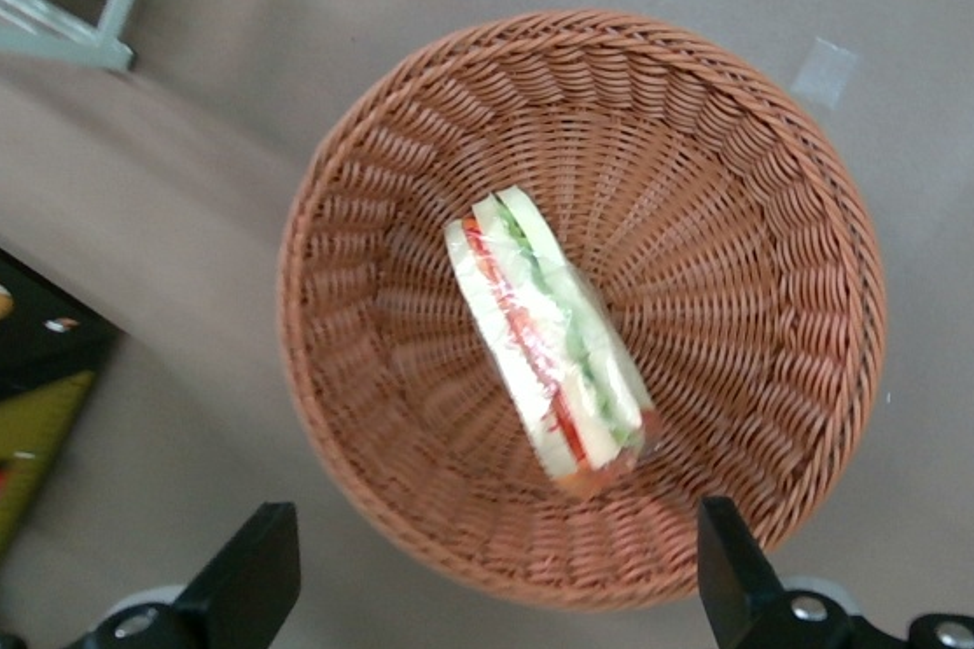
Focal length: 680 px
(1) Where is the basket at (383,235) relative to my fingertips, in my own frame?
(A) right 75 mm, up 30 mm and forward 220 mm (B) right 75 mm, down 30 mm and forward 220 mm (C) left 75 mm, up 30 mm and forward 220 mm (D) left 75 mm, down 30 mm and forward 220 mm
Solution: C
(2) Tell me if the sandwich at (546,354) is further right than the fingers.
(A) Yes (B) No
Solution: A
